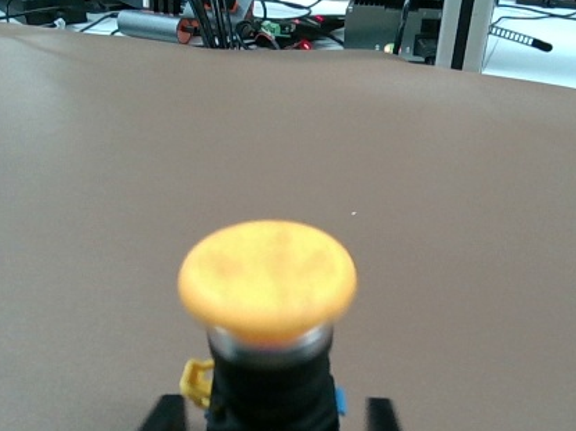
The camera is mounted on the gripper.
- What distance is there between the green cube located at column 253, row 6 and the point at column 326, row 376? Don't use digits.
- not in this picture
- Give the pixel coordinates of an upright button.
- column 271, row 365
